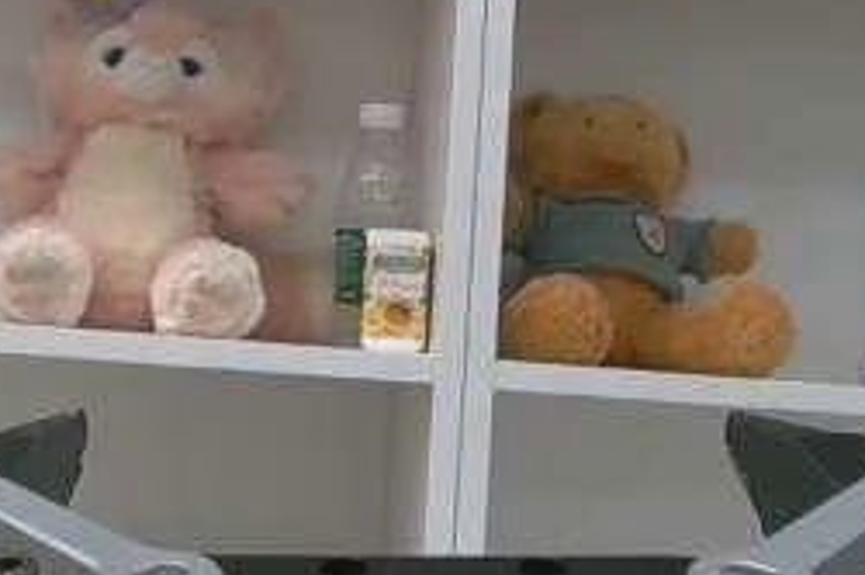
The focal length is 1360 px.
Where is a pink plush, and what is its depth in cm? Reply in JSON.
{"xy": [133, 202], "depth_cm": 94.8}
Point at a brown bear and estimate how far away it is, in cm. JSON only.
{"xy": [603, 258], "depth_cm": 99.0}
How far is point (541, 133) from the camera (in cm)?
106.2
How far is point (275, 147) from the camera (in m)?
1.106
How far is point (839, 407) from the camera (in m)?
0.876
